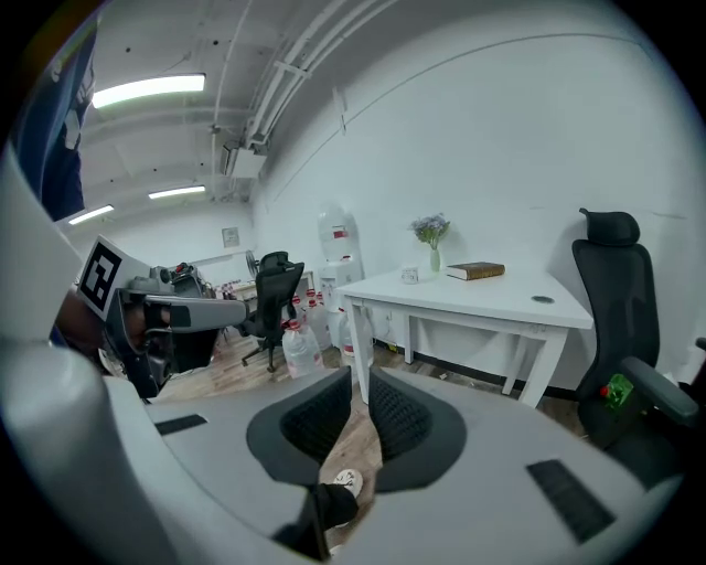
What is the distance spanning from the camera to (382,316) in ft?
5.030

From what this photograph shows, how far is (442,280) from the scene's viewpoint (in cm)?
71.2

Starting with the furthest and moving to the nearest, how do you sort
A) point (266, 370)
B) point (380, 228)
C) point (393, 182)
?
point (266, 370)
point (380, 228)
point (393, 182)

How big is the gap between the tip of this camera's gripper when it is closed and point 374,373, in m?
0.021

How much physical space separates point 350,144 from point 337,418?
72.72 inches

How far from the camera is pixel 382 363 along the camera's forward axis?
1.403 metres

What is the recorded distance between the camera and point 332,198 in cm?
166.4

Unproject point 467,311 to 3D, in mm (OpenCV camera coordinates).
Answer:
(309, 78, 407)

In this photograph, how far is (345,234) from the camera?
147.9 centimetres

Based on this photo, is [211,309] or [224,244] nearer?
[211,309]

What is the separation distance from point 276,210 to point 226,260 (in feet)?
8.712

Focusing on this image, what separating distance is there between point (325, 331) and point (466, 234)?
1.572m

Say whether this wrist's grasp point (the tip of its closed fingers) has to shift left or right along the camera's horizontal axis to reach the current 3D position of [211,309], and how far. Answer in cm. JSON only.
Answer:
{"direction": "left", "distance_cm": 13.0}

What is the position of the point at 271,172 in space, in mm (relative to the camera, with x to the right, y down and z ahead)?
(-1682, -2241, 2805)

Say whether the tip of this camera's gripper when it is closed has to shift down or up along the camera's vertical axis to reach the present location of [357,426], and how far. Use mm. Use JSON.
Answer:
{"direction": "down", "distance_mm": 802}

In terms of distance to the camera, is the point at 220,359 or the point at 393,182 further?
the point at 220,359

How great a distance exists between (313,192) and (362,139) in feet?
2.996

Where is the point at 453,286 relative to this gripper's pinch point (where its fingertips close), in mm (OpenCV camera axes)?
(394, -42, 493)

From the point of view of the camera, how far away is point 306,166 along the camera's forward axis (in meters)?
1.895

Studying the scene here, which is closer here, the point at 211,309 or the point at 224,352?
the point at 211,309

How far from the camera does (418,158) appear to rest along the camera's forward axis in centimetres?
92.7

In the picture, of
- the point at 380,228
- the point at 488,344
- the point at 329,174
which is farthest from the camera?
the point at 329,174

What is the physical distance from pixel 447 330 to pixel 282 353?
168.8 centimetres

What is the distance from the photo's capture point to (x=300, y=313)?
5.491 feet

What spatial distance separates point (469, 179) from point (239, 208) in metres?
5.658

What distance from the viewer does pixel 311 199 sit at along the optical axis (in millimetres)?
1956

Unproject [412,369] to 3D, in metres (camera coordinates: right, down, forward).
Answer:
(0.470, 0.709, 1.254)
